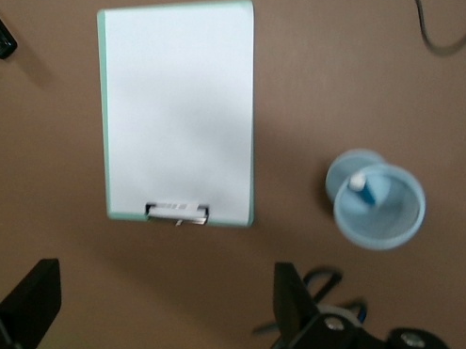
<question>how far left or right do the fingers have to go to be in line with the blue marker</question>
<answer>18.0 centimeters right</answer>
<question>Forward gap along the approach axis between gripper tips and the blue marker?</question>
<answer>~20.5 centimeters</answer>
